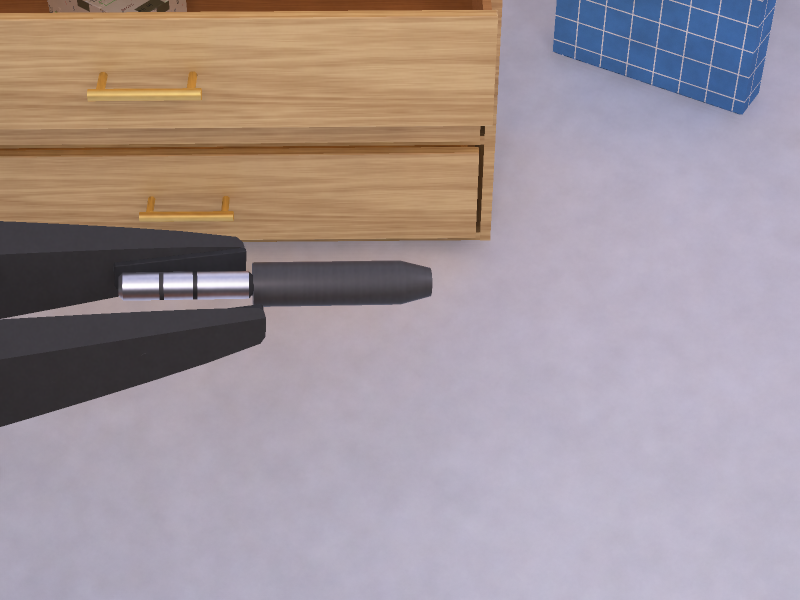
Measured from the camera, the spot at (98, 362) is 33.9cm away.
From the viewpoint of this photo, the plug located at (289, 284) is 36.0cm away.
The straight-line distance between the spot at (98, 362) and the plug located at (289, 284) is 4.7cm.
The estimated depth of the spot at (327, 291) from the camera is 36.2cm.
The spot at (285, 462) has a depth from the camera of 157.8cm.
